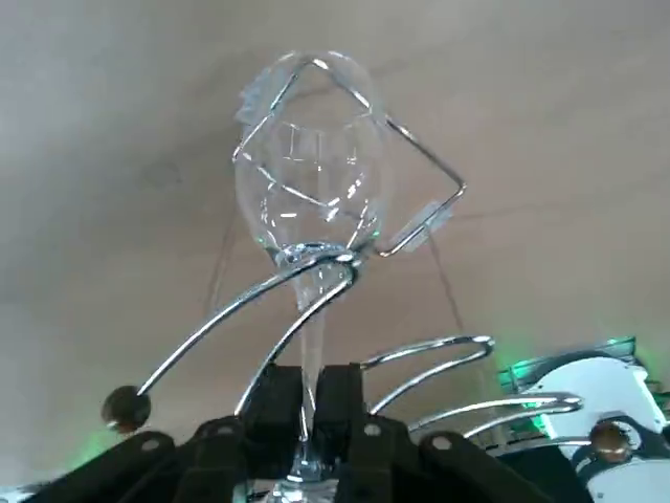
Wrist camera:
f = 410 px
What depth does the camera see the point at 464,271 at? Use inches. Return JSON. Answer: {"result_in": 18.8}
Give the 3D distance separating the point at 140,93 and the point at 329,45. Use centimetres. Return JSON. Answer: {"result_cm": 15.8}
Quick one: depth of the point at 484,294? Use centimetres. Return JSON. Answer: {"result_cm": 50.7}
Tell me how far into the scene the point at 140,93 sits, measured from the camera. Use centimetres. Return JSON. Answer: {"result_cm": 32.9}
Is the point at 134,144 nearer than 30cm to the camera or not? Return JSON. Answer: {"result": false}
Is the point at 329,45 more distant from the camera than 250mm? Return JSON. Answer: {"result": true}
